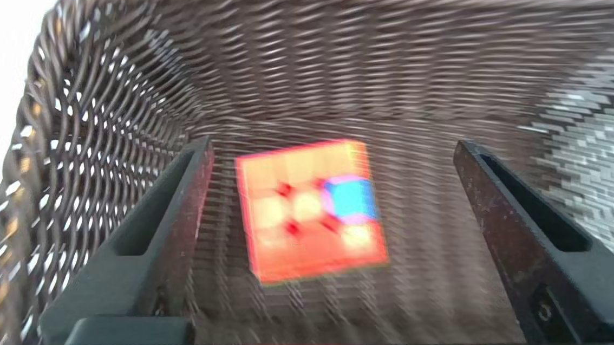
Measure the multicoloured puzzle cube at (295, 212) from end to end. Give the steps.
Actual span: about 6.2 cm
Edges: (244, 222), (373, 199)
Span in pixels = sqrt((373 - 244)^2 + (222 - 199)^2) = 131 px
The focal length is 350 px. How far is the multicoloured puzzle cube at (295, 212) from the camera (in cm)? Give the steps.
Depth = focal length * actual span / span in pixels = 350 * 6.2 / 131 = 16.6 cm
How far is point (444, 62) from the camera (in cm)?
19.2
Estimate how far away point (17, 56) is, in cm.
25.1
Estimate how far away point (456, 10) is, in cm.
16.1
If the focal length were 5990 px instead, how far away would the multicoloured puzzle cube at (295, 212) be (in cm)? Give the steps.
Depth = focal length * actual span / span in pixels = 5990 * 6.2 / 131 = 283.5 cm
